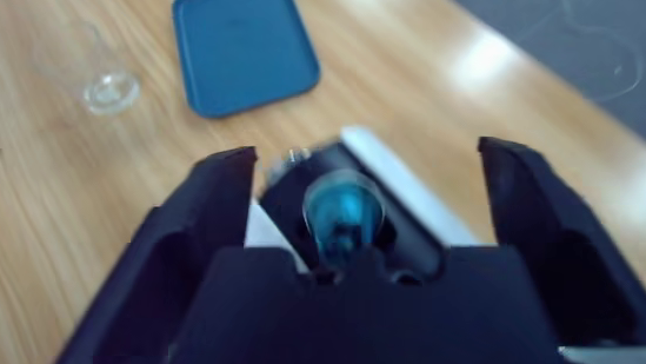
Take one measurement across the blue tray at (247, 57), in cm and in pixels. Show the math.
Real size ≈ 17.0 cm
Edge pixels: (180, 59), (304, 28)
Size in the image = √((304 − 180)² + (59 − 28)²) = 128 px
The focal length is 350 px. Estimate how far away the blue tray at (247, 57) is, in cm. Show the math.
Distance = focal length × real size / size in the image = 350 × 17.0 / 128 = 46.5 cm
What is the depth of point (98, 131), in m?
0.42
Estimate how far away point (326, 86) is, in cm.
45.8
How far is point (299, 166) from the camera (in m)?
0.17
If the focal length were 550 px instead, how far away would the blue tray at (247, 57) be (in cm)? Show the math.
Distance = focal length × real size / size in the image = 550 × 17.0 / 128 = 73.0 cm
